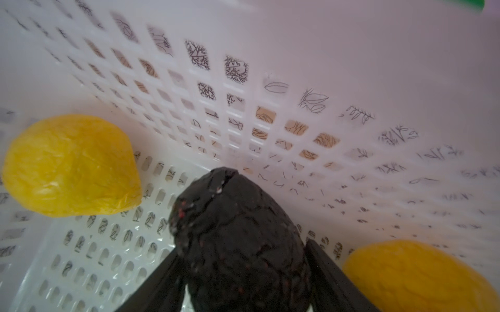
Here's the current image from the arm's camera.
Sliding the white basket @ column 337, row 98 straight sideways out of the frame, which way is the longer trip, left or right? left
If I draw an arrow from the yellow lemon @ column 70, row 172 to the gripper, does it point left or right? right
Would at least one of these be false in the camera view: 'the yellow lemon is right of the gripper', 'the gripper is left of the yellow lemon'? yes
